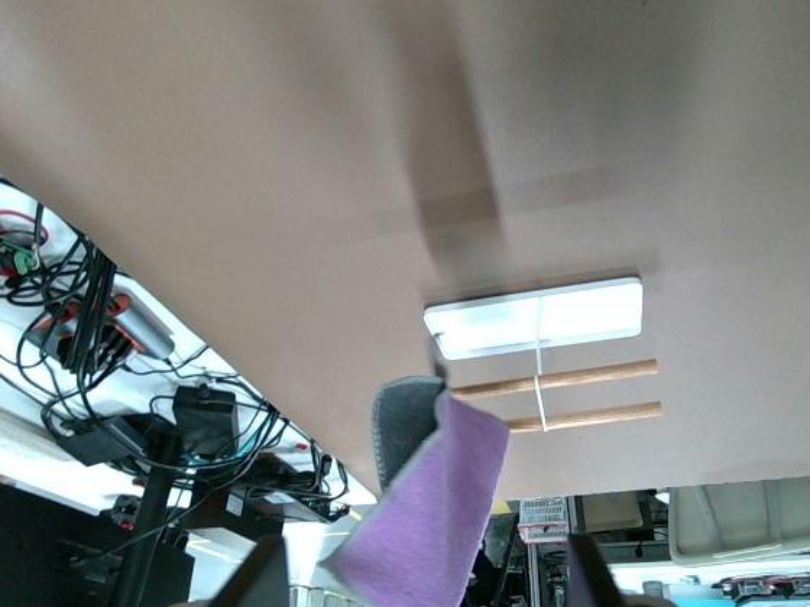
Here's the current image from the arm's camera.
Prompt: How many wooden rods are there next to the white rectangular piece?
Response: Two wooden rods

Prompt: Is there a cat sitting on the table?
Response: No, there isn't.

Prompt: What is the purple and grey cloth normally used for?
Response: Wiping and cleaning things

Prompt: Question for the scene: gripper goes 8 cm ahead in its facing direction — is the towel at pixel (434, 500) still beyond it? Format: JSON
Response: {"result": true}

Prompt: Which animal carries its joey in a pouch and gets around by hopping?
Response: A kangaroo carries its joey in a pouch and hops around.

